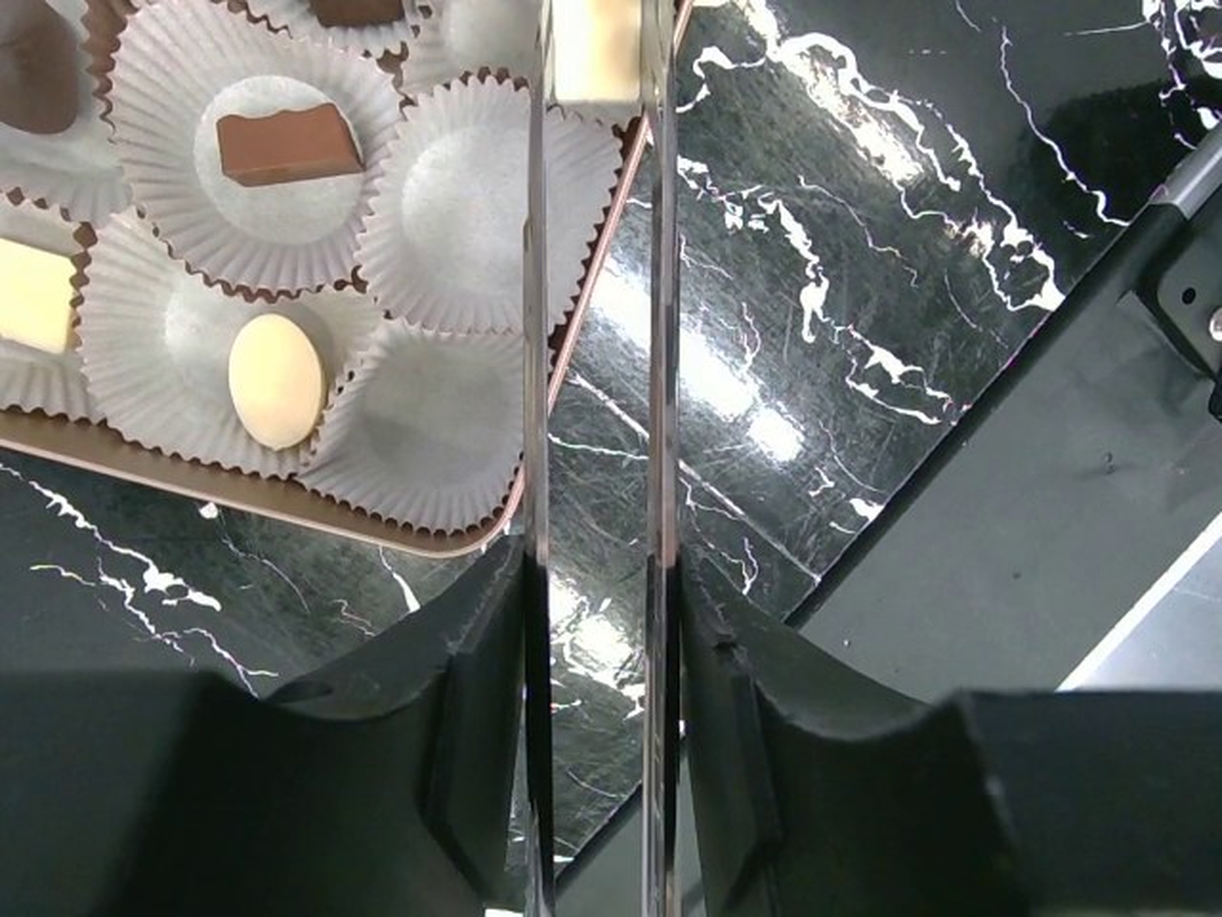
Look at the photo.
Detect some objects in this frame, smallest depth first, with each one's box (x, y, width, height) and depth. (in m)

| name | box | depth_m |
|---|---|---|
| white paper cup | [109, 0, 292, 292] | 0.195 |
| brown chocolate box | [0, 118, 647, 440] | 0.199 |
| white paper cup | [0, 0, 130, 224] | 0.201 |
| white paper cup | [0, 197, 101, 225] | 0.206 |
| brown chocolate piece | [216, 103, 147, 84] | 0.209 |
| white paper cup | [399, 0, 243, 126] | 0.209 |
| white paper cup | [78, 212, 300, 266] | 0.216 |
| oval white chocolate | [229, 315, 98, 134] | 0.223 |
| white paper cup | [357, 78, 264, 254] | 0.227 |
| white paper cup | [300, 319, 223, 214] | 0.246 |

